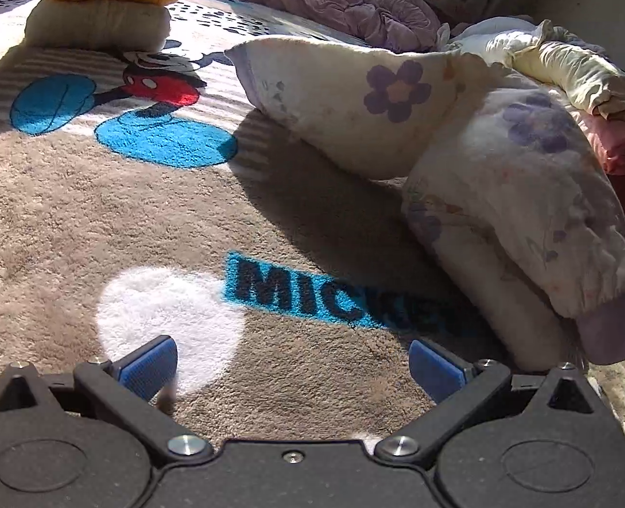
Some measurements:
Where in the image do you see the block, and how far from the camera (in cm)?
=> not in this picture
